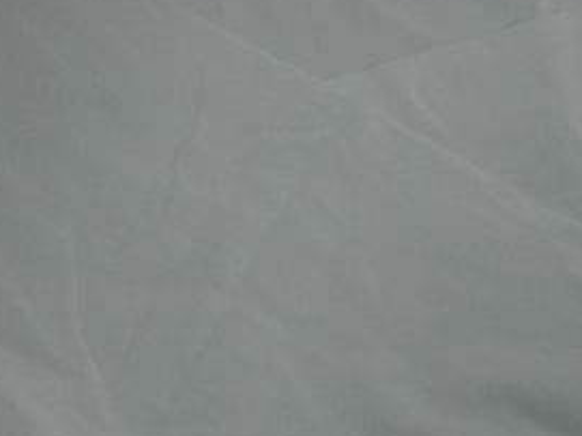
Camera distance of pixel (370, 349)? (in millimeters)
379 mm
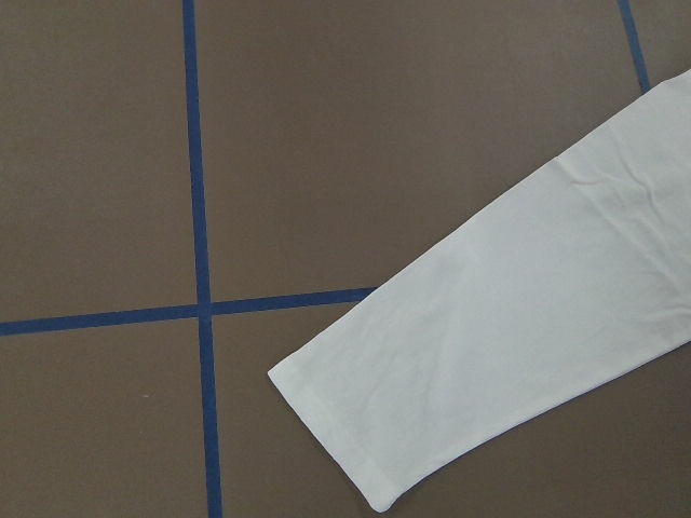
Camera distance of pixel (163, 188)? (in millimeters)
404 mm
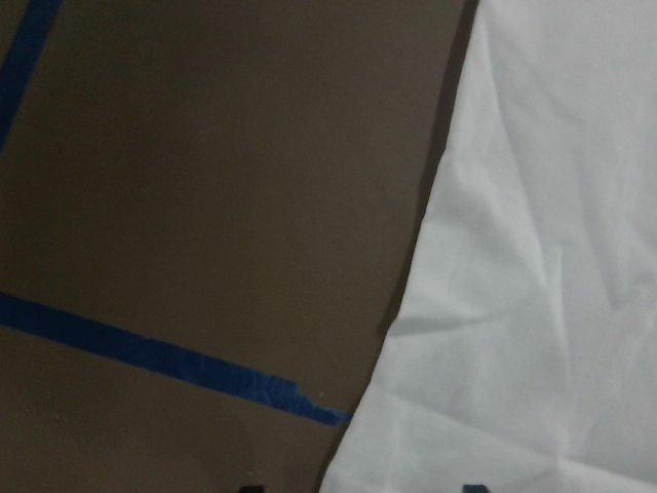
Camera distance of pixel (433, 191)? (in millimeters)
166 mm
